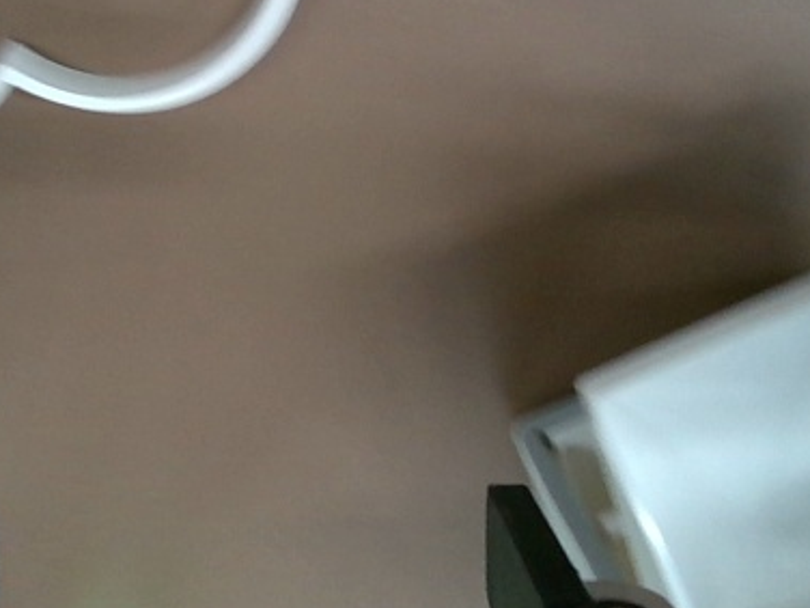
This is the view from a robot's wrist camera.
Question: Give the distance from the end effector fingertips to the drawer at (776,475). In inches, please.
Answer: 13.9

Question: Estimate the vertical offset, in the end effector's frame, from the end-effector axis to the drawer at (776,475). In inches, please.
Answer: 3.9 down

